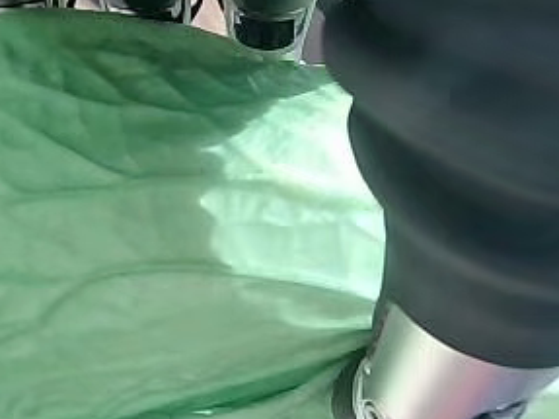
[request] Between pixel (415,375) and pixel (320,147), what's closest to the camera?
[reply] Pixel (415,375).
[request] I want to know how far pixel (207,400) is from the camera. Roughly is fine.
[reply] 122 mm.
[request] How far back from the lens is pixel (260,90)? Roughly is fine.
[reply] 128 mm.
[request] Where along the depth axis is pixel (111,168), counting from the camera? Roughly is fine.
[reply] 121 mm.
